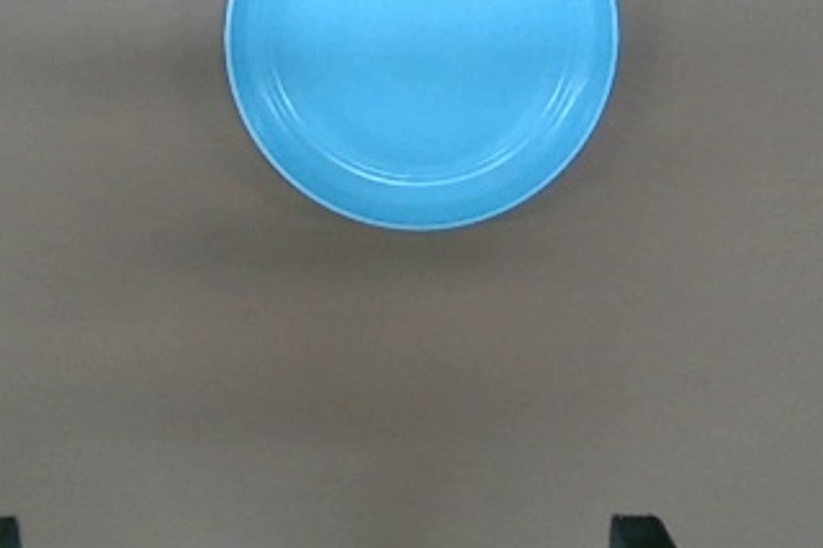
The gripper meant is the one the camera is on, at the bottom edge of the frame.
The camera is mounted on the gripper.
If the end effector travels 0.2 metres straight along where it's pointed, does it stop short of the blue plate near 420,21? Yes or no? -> Yes
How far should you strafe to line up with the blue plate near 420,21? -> Right 0.030 metres
